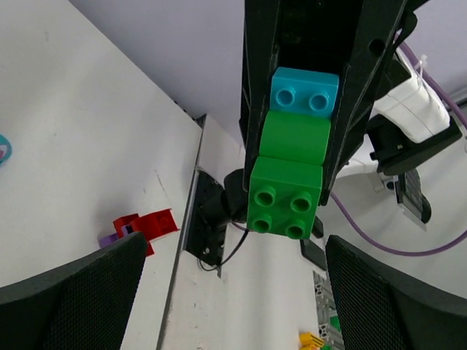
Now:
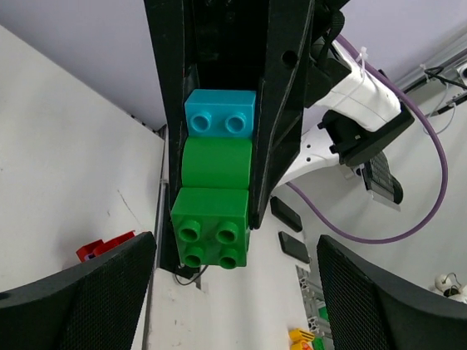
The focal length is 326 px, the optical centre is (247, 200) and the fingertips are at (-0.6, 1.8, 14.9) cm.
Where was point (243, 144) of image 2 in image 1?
[322, 123]
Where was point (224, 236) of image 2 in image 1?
[297, 205]
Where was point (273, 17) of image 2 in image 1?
[366, 5]
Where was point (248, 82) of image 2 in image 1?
[327, 67]
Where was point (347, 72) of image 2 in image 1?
[407, 77]
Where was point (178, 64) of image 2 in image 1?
[268, 40]
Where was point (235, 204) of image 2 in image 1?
[312, 176]
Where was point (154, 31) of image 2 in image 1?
[249, 7]
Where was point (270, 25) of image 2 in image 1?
[362, 12]
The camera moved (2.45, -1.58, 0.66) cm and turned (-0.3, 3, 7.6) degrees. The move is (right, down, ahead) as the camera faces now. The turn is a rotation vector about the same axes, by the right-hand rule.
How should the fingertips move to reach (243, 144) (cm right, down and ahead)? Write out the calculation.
In image 1: (322, 123)
Lens distortion: small
Corrected for the turn = (322, 123) rotated by (0.3, -3, -7.6) degrees = (294, 114)
Shift in x = 294 - 243 = 51 px
Pixels from centre = 294 - 247 = 47 px
Depth = (focal length * move right - pixels from centre * move ahead) / shift = (326 * 2.45 - 47 * 0.66) / 51 = (798.7 - 31.02) / 51 = 767.68 / 51 = 15.1 cm
Right of the camera = (x - centre x) * depth / focal length = (243 - 247) * 15.1 / 326 = -0.2 cm
Down from the camera = (y - centre y) * depth / focal length = (144 - 200) * 15.1 / 326 = -2.6 cm
Offset = (right, down, depth) - fingertips = (-0.2, -2.6, 15.1) - (-0.6, 1.8, 14.9) = (0.4, -4.4, 0.2) cm
Would the fingertips close on that exact spot? no
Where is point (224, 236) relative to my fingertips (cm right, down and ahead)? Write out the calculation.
In image 1: (297, 205)
Lens distortion: small
Corrected for the turn = (297, 205) rotated by (0.3, -3, -7.6) degrees = (280, 198)
Shift in x = 280 - 224 = 56 px
Pixels from centre = 280 - 247 = 33 px
Depth = (focal length * move right - pixels from centre * move ahead) / shift = (326 * 2.45 - 33 * 0.66) / 56 = (798.7 - 21.78) / 56 = 776.92 / 56 = 13.9 cm
Right of the camera = (x - centre x) * depth / focal length = (224 - 247) * 13.9 / 326 = -1.0 cm
Down from the camera = (y - centre y) * depth / focal length = (236 - 200) * 13.9 / 326 = 1.5 cm
Offset = (right, down, depth) - fingertips = (-1.0, 1.5, 13.9) - (-0.6, 1.8, 14.9) = (-0.4, -0.3, -1.0) cm
Would the fingertips close on that exact spot? yes
